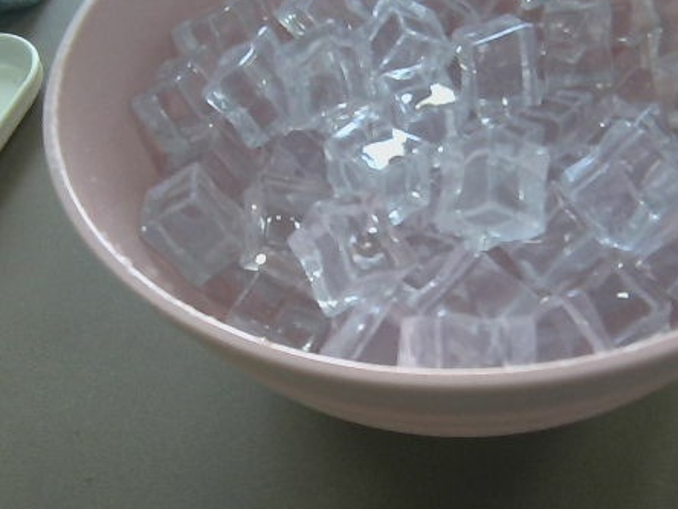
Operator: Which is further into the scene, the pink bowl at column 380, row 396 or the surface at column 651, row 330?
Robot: the surface at column 651, row 330
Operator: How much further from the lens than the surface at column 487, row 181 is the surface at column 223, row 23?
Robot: 4.0 centimeters
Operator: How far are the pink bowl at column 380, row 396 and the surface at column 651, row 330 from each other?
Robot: 7.2 centimeters
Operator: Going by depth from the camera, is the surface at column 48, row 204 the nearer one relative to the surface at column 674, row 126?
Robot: no
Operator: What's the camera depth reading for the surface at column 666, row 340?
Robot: 11.1 centimeters
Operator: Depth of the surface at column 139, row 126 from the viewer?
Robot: 20.5 centimeters
